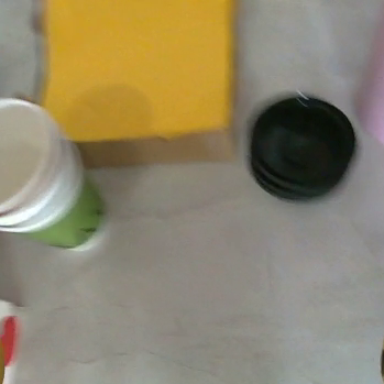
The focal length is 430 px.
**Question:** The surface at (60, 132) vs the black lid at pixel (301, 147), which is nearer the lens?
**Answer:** Looks like the surface at (60, 132).

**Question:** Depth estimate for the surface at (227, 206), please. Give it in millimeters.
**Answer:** Estimated at 399 millimetres.

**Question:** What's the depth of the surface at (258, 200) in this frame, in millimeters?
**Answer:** About 396 millimetres from the camera.

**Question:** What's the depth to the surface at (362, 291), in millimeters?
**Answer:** 353 millimetres from the camera.

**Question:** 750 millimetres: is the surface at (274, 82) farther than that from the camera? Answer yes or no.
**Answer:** no

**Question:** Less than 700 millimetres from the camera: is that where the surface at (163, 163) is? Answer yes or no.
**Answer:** yes

